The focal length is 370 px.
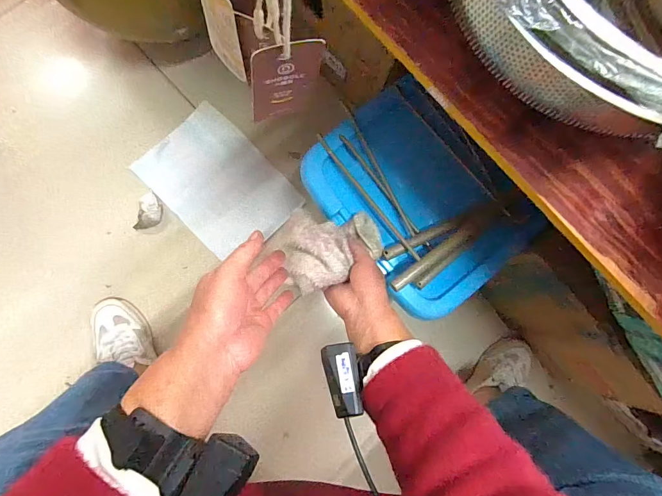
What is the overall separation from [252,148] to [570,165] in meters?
0.58

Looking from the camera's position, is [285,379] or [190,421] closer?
[190,421]

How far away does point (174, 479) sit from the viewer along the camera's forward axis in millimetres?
237

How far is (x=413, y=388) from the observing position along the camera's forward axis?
335mm

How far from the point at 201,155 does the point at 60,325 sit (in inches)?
15.97

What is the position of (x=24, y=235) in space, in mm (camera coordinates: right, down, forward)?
(-565, -23, 687)

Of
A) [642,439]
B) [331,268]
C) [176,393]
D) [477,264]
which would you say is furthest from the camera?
[642,439]

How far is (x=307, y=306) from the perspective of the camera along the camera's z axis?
72.7cm

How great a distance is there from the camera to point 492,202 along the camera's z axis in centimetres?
49.8

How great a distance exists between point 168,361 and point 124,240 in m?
0.55

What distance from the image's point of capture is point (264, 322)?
345 millimetres

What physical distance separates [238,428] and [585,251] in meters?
0.63

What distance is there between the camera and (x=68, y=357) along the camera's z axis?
2.201 ft

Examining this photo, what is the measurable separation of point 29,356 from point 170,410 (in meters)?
0.61

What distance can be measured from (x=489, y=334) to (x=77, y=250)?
833 millimetres

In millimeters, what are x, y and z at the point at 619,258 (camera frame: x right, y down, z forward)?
(231, 8, 296)

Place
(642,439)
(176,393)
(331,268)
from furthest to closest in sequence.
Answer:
(642,439) > (331,268) > (176,393)

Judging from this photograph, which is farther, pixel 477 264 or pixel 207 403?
pixel 477 264

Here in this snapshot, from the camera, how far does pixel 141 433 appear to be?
230 millimetres

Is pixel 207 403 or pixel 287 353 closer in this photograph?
pixel 207 403

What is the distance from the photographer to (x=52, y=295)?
681mm

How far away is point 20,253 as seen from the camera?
2.238 feet

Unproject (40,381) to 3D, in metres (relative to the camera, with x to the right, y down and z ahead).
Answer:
(-0.513, 0.236, 0.658)
